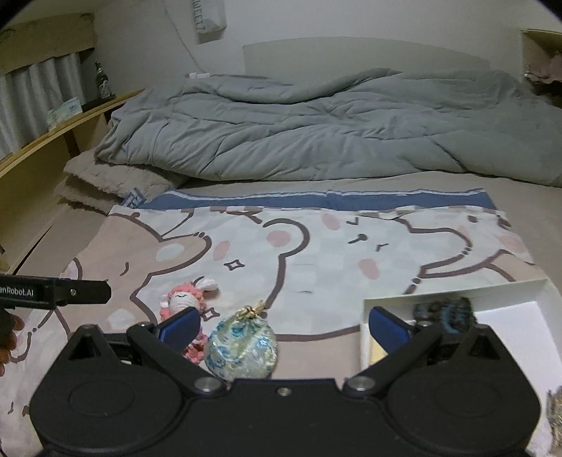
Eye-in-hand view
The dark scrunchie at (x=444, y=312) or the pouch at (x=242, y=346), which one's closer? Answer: dark scrunchie
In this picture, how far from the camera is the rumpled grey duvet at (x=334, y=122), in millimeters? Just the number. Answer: 720
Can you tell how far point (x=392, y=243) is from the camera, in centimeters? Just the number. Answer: 42
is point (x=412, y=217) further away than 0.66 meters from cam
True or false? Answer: false
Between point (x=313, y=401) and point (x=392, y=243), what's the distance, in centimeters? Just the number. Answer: 42
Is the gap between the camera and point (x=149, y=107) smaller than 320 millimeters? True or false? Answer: false
